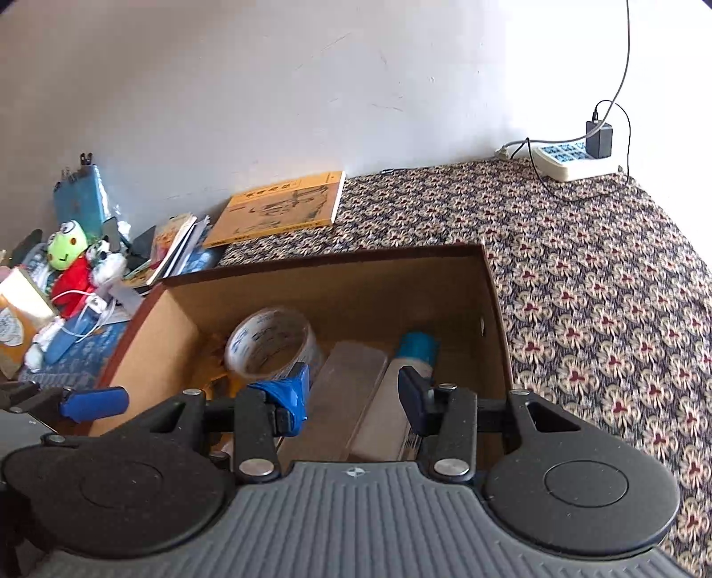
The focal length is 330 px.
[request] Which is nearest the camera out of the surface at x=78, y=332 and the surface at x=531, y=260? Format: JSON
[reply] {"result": "surface at x=531, y=260"}
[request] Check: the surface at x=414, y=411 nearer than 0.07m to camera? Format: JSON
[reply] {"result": false}
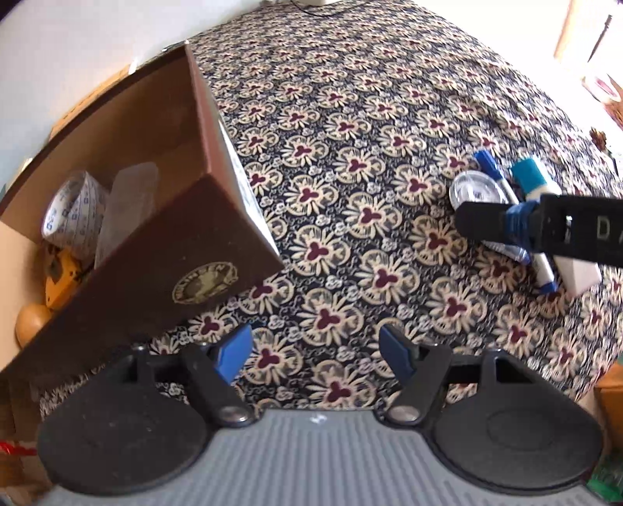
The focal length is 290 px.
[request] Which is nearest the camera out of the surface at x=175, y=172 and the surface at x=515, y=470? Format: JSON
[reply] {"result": "surface at x=515, y=470"}
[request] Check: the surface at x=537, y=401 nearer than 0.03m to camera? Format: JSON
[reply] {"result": false}
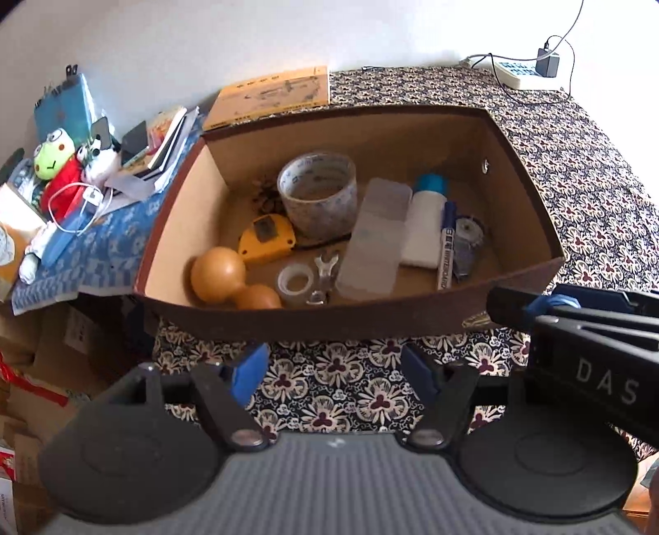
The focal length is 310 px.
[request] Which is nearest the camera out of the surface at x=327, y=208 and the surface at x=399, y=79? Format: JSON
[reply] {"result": "surface at x=327, y=208"}
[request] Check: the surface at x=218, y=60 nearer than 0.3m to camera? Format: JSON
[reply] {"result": false}
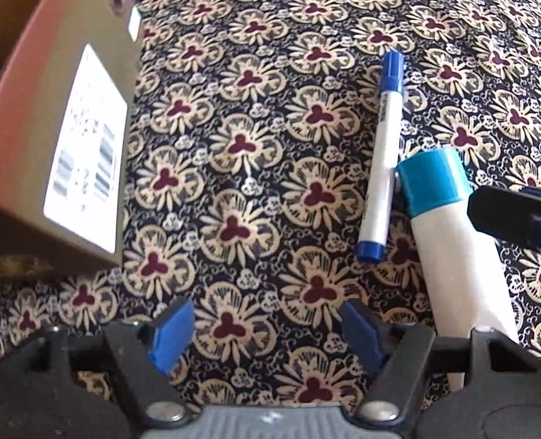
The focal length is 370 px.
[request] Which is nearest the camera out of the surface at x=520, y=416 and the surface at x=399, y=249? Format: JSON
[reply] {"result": "surface at x=520, y=416"}
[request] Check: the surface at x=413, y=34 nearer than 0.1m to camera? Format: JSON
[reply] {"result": false}
